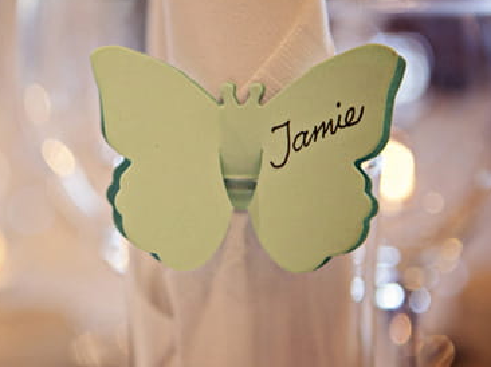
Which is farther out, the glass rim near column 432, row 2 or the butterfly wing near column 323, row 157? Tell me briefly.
The glass rim is more distant.

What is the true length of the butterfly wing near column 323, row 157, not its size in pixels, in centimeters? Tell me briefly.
About 5.5 centimeters.

